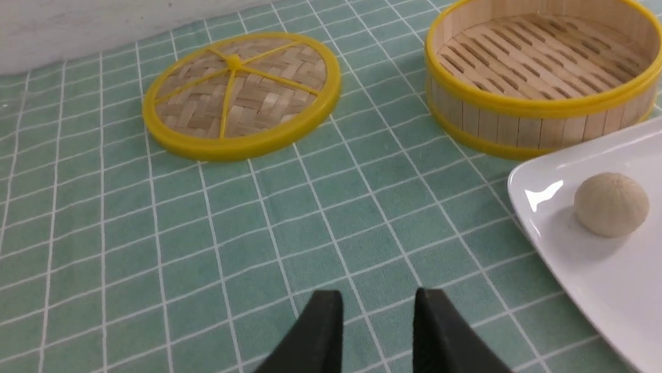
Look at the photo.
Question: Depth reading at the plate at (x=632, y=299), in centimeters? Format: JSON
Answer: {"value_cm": 39.2}

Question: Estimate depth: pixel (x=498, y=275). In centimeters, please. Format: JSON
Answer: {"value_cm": 42.9}

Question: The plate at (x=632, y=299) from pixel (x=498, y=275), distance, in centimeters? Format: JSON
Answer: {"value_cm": 9.5}

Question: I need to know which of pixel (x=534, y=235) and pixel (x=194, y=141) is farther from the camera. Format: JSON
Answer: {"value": "pixel (x=194, y=141)"}

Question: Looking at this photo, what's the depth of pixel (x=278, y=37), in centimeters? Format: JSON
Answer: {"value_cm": 67.5}

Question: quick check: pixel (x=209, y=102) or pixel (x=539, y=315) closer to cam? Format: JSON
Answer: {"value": "pixel (x=539, y=315)"}

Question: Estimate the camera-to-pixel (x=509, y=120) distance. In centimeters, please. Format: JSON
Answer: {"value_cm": 47.5}

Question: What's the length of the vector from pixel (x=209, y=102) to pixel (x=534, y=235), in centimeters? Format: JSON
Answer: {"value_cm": 36.1}

